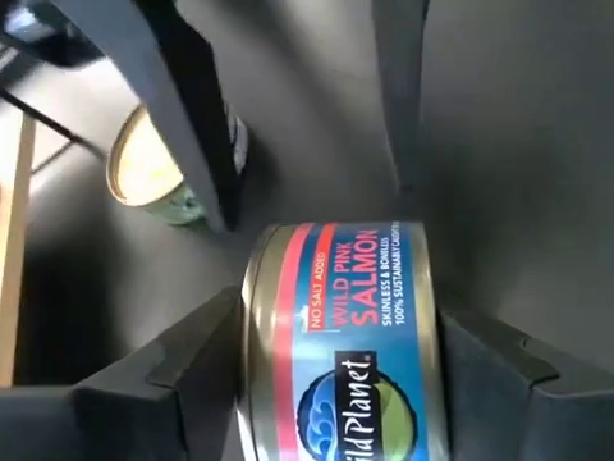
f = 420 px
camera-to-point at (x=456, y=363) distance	8.0 centimeters
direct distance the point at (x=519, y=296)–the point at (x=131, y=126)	23.4 centimeters
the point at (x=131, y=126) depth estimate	25.8 centimeters
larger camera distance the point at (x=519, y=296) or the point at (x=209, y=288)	the point at (x=209, y=288)
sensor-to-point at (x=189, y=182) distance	10.8 centimeters
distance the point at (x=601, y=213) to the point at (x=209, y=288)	17.5 centimeters
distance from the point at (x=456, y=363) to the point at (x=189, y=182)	7.6 centimeters
